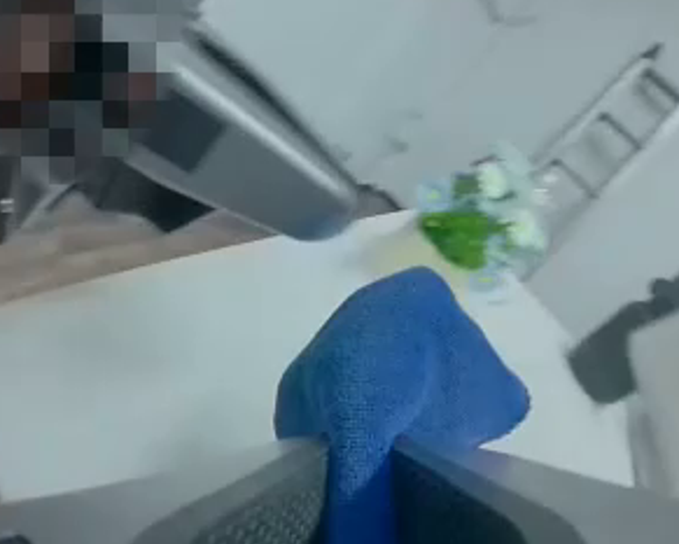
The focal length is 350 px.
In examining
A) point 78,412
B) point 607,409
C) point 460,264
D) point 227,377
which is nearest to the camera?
point 78,412

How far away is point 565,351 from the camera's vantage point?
61.2 centimetres

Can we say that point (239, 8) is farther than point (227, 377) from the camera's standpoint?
Yes

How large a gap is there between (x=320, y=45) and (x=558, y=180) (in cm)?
154.4

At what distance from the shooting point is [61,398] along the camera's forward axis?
0.595 ft

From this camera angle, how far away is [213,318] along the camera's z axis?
0.28 m

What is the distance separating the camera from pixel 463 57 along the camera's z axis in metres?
2.05

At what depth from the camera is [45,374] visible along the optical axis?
0.602ft

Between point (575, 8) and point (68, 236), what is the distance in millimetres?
2896

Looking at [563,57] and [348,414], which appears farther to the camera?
[563,57]

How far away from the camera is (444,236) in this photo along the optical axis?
370 millimetres

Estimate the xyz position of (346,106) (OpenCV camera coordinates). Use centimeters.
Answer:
(3.3, -94.4, 190.7)

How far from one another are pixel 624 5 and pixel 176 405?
2.72 metres

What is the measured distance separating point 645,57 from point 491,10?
3.139ft

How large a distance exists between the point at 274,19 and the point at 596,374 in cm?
156.4

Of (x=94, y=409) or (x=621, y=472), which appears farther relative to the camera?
(x=621, y=472)

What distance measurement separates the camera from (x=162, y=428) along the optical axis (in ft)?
0.68

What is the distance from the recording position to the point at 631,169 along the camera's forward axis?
1610 millimetres

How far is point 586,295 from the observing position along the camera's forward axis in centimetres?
198.9

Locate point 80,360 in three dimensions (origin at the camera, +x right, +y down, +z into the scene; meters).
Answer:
(-0.171, 0.058, 0.203)

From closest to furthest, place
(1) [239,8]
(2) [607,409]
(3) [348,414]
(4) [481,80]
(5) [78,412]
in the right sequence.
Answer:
(3) [348,414] → (5) [78,412] → (2) [607,409] → (1) [239,8] → (4) [481,80]

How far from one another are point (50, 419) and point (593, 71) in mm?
2580

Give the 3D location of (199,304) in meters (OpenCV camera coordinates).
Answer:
(-0.117, 0.027, 0.287)
